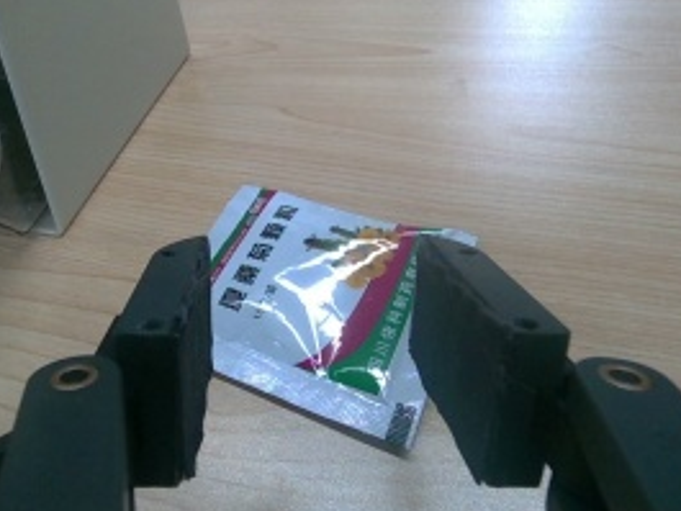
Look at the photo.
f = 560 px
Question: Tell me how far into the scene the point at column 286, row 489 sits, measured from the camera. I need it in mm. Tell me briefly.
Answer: The point at column 286, row 489 sits about 138 millimeters away.

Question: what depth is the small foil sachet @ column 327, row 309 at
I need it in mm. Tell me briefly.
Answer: The camera is 167 millimeters from the small foil sachet @ column 327, row 309.

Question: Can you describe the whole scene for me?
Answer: A shiny white sachet with green and dark pink bands and Chinese characters lies on a light wood-grain surface. Two dark gripper jaws reach in from the left and right near the bottom. Part of a grey, box-like object stands in the upper left corner.

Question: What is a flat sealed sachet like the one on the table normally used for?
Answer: Holding a single portion of a product

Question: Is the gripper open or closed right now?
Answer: The gripper is open, with a clear gap between its two dark jaws.

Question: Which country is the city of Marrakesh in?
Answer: Morocco

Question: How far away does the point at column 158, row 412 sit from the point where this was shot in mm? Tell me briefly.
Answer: Approximately 71 millimeters.

